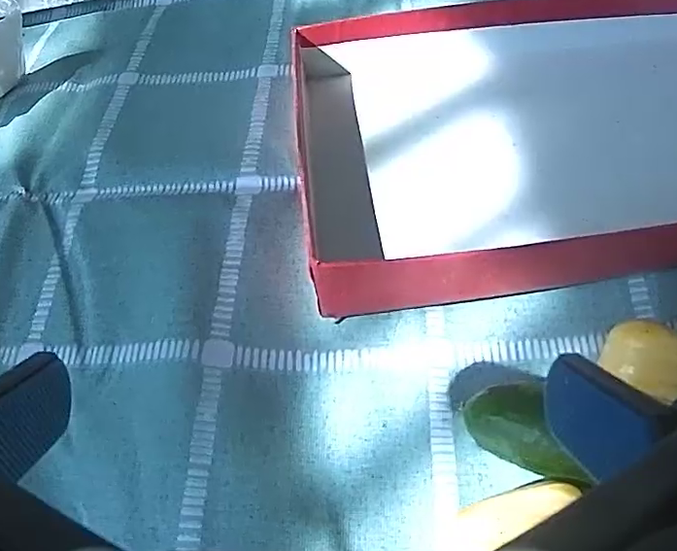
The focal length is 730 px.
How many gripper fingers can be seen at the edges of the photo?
Two

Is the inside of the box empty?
Yes, it's empty.

Tell me the distance between the yellow fruit @ column 652, row 359 and the green cucumber @ column 512, row 425. Measure in centimetres.
5.3

Could you estimate how far the yellow fruit @ column 652, row 359 is from the camera (centimetres)?
23.2

What depth would a depth sensor at the camera report for the green cucumber @ column 512, row 425 (centimetres)?
24.0

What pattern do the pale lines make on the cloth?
A grid of large checks

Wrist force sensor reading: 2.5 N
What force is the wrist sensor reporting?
2.5 N

